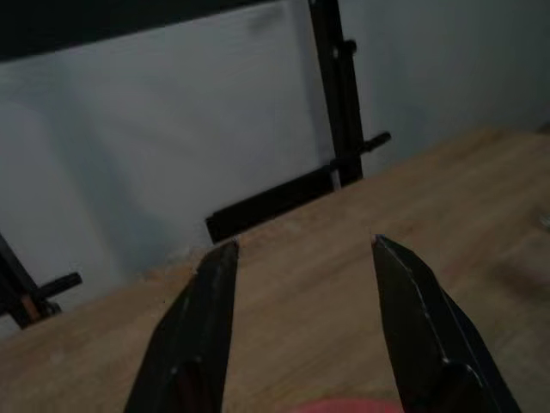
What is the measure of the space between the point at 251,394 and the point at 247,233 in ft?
0.726

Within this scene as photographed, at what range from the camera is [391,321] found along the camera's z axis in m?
0.092

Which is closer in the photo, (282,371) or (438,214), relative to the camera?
(282,371)

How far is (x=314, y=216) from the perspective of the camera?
0.460 m

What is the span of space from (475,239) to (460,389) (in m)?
0.345

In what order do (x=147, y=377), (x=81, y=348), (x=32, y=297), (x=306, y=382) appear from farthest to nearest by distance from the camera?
1. (x=32, y=297)
2. (x=81, y=348)
3. (x=306, y=382)
4. (x=147, y=377)

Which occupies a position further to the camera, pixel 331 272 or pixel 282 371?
pixel 331 272

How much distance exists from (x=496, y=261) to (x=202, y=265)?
1.088 ft

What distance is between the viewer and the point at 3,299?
0.633 m

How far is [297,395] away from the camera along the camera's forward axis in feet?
0.817

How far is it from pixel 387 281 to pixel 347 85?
82.5 centimetres

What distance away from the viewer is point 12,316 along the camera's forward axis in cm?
64.1

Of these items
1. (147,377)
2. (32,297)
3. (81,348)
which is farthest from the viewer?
(32,297)

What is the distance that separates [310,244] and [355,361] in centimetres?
16.3

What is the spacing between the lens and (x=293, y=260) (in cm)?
39.1

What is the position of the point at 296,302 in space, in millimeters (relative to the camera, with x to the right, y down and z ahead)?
(18, 92, 333)

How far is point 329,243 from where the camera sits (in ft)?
1.328

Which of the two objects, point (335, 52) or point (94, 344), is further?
point (335, 52)

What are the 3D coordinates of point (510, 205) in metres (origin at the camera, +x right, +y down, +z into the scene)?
(0.270, 0.000, 0.404)

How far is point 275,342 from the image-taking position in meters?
0.295

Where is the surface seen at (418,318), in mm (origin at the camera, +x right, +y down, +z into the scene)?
(30, 24, 75)

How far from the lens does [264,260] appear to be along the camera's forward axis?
1.311 feet

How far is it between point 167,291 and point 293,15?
2.748 feet
